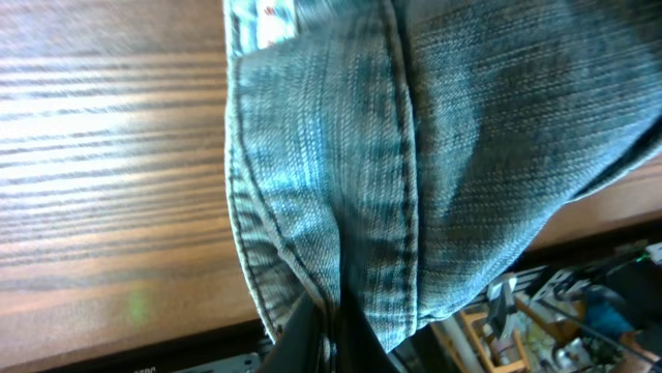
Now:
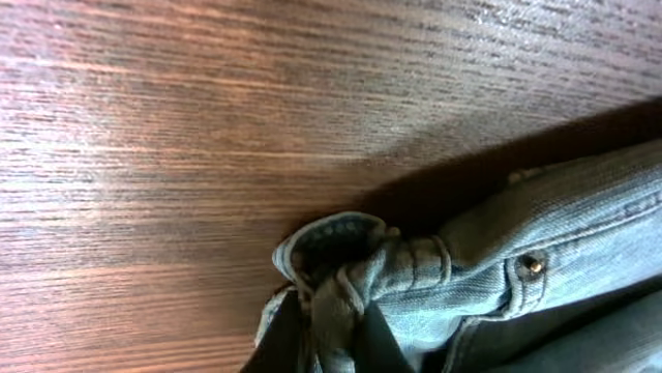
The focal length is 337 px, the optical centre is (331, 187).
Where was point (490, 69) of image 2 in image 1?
out of view
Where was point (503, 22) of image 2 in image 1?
out of view
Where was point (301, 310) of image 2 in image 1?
on the gripper
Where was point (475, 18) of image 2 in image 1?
out of view
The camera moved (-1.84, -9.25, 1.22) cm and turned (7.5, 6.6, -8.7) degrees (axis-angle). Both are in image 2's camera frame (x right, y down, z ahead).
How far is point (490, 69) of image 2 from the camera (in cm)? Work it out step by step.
Same point in image 1: out of view, so can't triangulate
Depth ≈ 7.0 cm
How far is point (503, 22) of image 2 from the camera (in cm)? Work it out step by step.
Same point in image 1: out of view, so can't triangulate
Depth ≈ 6.4 cm
